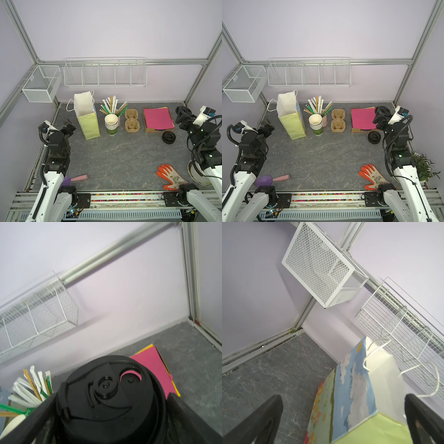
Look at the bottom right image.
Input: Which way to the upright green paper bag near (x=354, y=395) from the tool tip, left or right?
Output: right
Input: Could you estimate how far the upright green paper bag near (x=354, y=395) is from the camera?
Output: ~24.0 cm
